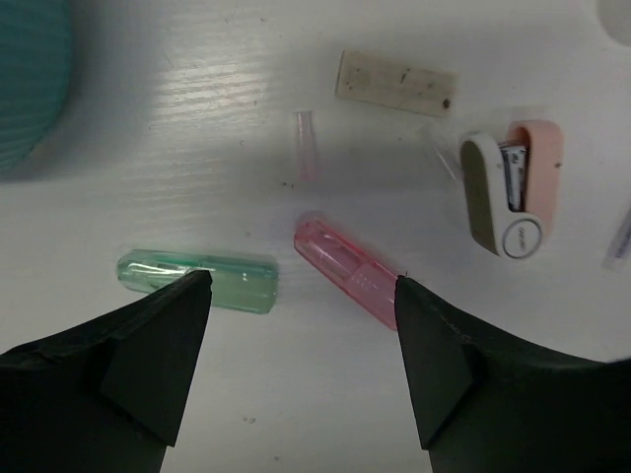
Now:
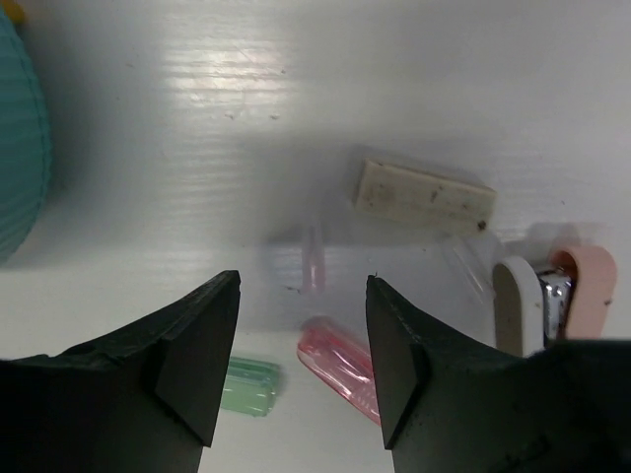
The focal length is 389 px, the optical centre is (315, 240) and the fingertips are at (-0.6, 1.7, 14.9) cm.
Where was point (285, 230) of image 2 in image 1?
[278, 123]
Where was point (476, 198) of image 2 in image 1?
[439, 78]
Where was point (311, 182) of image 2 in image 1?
[298, 77]
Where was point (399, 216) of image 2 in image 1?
[376, 98]
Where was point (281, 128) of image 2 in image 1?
[269, 29]
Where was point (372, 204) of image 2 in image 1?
[351, 87]
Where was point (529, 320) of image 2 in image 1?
[495, 189]
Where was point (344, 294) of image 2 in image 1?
[335, 185]
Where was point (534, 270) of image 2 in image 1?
[496, 142]
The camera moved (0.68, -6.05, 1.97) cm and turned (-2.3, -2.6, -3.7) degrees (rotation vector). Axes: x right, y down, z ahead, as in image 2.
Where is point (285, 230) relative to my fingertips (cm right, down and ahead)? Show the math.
In image 1: (278, 123)
Lens distortion: small
Without the rotation = (278, 123) rotated by (2.3, 2.6, 3.7) degrees = (304, 105)
Parallax in y = 105 - 230 = -125 px
Pixels from centre = 105 - 240 = -135 px
Depth = (focal length · move down - pixels from centre · move ahead) / parallax = (389 · (-6.05) - (-135) · 1.97) / (-125) = (-2353.45 - (-265.95)) / (-125) = -2087.5 / (-125) = 16.7 cm
Right of the camera = (x - centre x) · depth / focal length = (285 - 315) · 16.7 / 389 = -1.3 cm
Down from the camera = (y - centre y) · depth / focal length = (230 - 240) · 16.7 / 389 = -0.4 cm
Offset = (right, down, depth) - fingertips = (-1.3, -0.4, 16.7) - (-0.6, 1.7, 14.9) = (-0.7, -2.1, 1.8) cm
Between the fingers? no
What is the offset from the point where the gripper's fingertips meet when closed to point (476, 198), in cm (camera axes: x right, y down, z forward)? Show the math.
In image 1: (439, 78)
Lens distortion: small
Without the rotation = (439, 78) rotated by (2.3, 2.6, 3.7) degrees = (472, 66)
Parallax in y = 66 - 198 = -132 px
Pixels from centre = 66 - 240 = -174 px
Depth = (focal length · move down - pixels from centre · move ahead) / parallax = (389 · (-6.05) - (-174) · 1.97) / (-132) = (-2353.45 - (-342.78)) / (-132) = -2010.67 / (-132) = 15.2 cm
Right of the camera = (x - centre x) · depth / focal length = (476 - 315) · 15.2 / 389 = 6.3 cm
Down from the camera = (y - centre y) · depth / focal length = (198 - 240) · 15.2 / 389 = -1.6 cm
Offset = (right, down, depth) - fingertips = (6.3, -1.6, 15.2) - (-0.6, 1.7, 14.9) = (6.9, -3.3, 0.3) cm
Between the fingers? no
